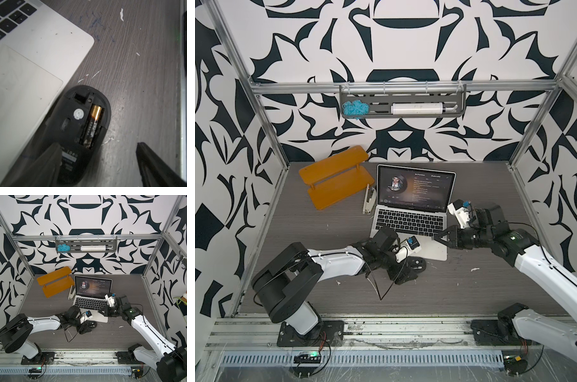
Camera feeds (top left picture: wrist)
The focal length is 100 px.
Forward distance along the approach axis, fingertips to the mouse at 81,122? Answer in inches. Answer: 0.7 inches ahead.
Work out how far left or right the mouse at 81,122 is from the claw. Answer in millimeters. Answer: Roughly 15 millimeters left.
